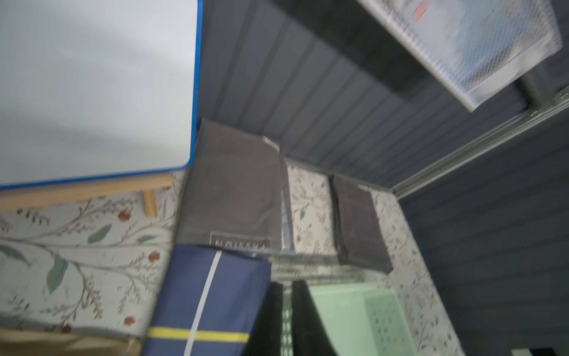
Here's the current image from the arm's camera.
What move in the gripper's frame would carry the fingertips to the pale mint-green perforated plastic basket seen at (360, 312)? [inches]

right: 6.6 inches / down: 13.9 inches / forward: 7.9 inches

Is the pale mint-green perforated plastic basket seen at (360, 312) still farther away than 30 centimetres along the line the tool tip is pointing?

no

